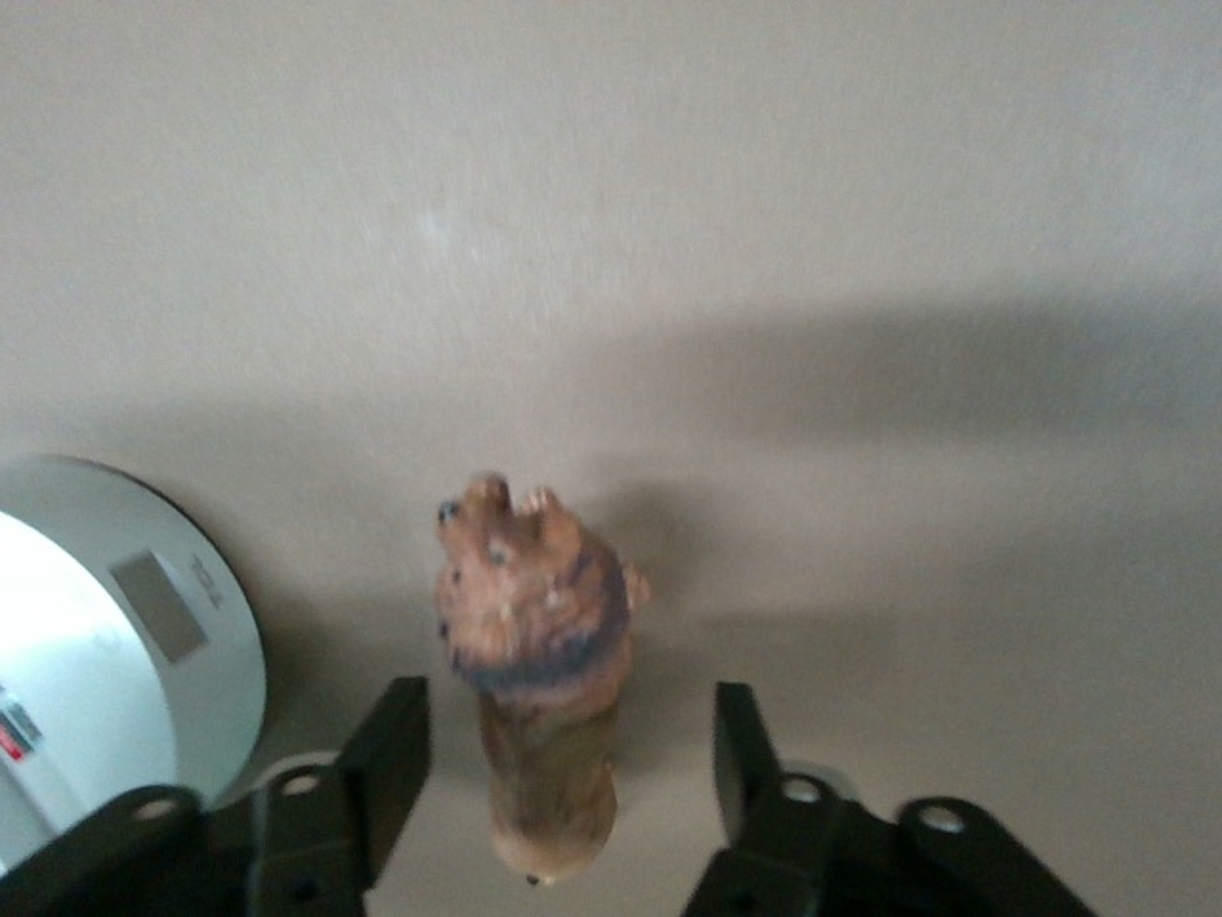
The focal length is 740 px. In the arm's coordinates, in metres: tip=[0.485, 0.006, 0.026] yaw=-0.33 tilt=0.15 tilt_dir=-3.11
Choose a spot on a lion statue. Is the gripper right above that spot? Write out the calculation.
Lion statue: at (543, 650)
Where the gripper would land: (570, 746)
Gap right in the picture ≈ 0.005 m (measured in the arm's xy plane; from this camera angle, the point appears left of the landing spot)
Gap up in the picture ≈ 0.039 m
Picture right, in the arm's axes = (cos(yaw), sin(yaw)) = (cos(-0.33), sin(-0.33)) = (0.946, -0.324)
Picture up, in the arm's axes = (-sin(yaw), cos(yaw)) = (0.324, 0.946)
Move = gap right * picture right + gap up * picture up = 0.005 * (0.946, -0.324) + 0.039 * (0.324, 0.946) = (0.017, 0.035) m
Target = tip + move = (0.485, 0.006) + (0.017, 0.035) = (0.502, 0.041) m
Distance to move = sqrt(0.017^2 + 0.035^2) = 0.039 m
Lined up (within 0.02 m)? 0.039 >= 0.02, so no
